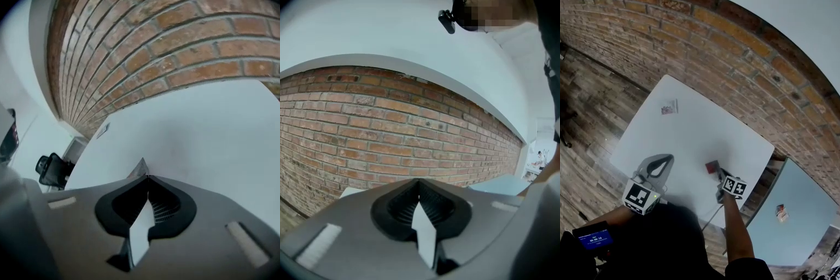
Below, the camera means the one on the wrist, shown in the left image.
Q1. Answer this for the image: pixel (102, 169) closer to the camera than pixel (122, 90)? (yes/no)
A1. Yes.

Q2. Can you tell me which is farther away, pixel (122, 177) or pixel (96, 174)?
A2. Pixel (96, 174).

Q3. From this vantage point, how far off is pixel (93, 138)? Give it in meters. Round it.
A3. 0.49 m.

Q4. Estimate how far from the lens pixel (107, 102) is. Give it in meters. Round it.
A4. 0.49 m.

Q5. What's the distance to pixel (196, 138) from the camera position? Give it in meters. Round it.
A5. 0.14 m.

